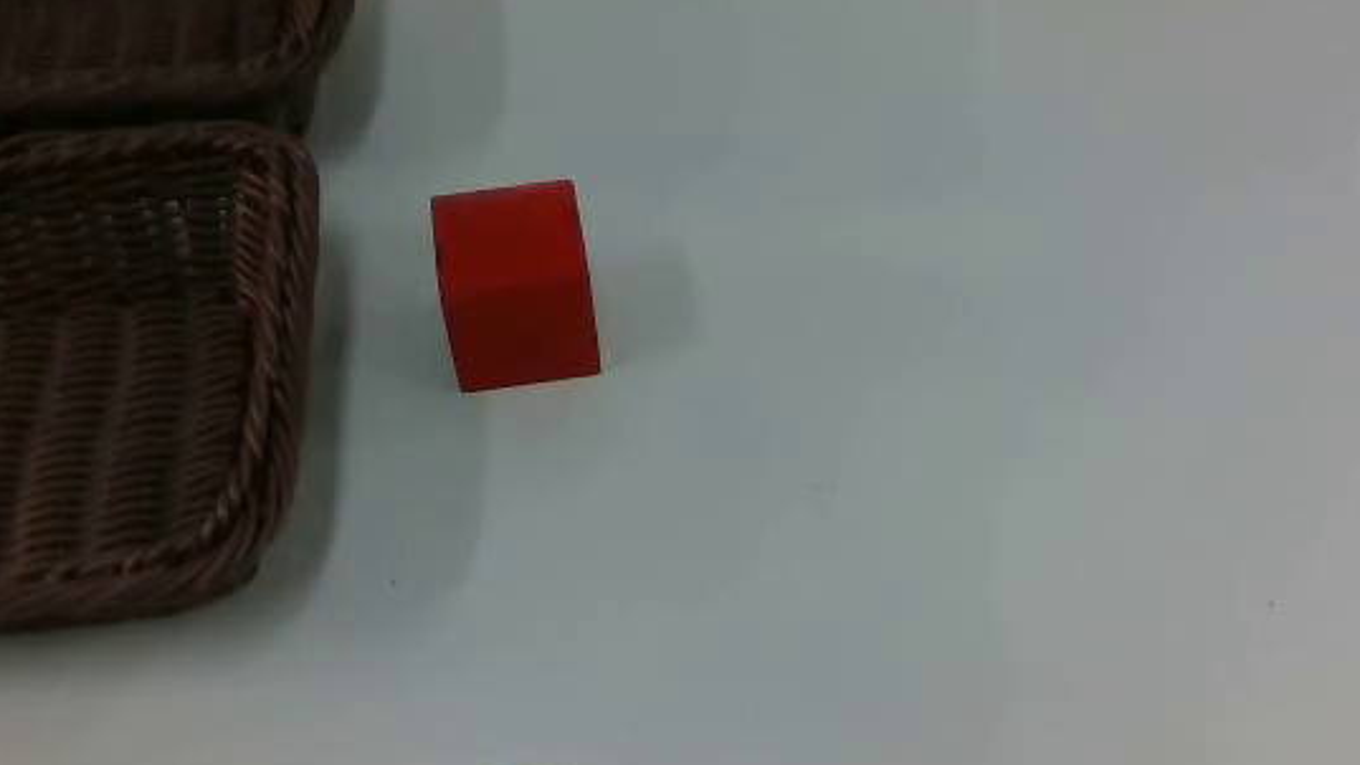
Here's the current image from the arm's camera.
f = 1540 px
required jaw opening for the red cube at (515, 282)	48 millimeters
